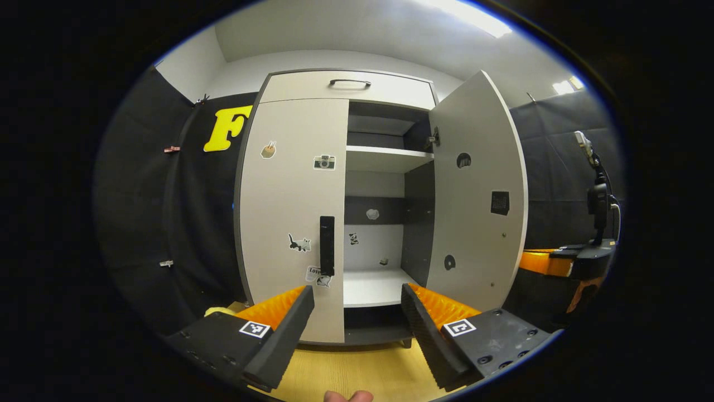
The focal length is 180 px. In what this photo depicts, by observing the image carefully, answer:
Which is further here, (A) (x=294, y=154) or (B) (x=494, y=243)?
(A) (x=294, y=154)

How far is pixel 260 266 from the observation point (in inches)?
14.28

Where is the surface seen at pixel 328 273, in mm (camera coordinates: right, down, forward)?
(-68, 165, 355)

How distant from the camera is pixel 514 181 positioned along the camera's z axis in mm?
183

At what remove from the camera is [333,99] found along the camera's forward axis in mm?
389

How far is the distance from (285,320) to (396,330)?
64.6 centimetres

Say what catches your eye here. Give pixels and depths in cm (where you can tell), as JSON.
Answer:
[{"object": "cabinet", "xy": [345, 89], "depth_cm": 39.3}, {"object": "shelves", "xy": [385, 159], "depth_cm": 51.4}, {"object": "yellow floor", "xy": [357, 368]}]

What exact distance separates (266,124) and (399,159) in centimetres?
38.5

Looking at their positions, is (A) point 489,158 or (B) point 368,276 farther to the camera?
(B) point 368,276

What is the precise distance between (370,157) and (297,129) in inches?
8.47

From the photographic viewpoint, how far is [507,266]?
0.184 meters

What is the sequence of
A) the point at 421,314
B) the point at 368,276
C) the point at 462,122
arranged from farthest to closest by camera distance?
the point at 368,276, the point at 462,122, the point at 421,314

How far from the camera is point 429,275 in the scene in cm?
44.8

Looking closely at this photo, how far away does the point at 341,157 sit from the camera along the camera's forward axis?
1.279ft

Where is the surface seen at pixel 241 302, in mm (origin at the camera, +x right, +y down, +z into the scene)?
(-663, 617, 697)

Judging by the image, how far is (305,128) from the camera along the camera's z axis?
37.8 cm

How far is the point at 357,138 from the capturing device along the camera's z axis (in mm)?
724

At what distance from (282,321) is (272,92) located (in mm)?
552
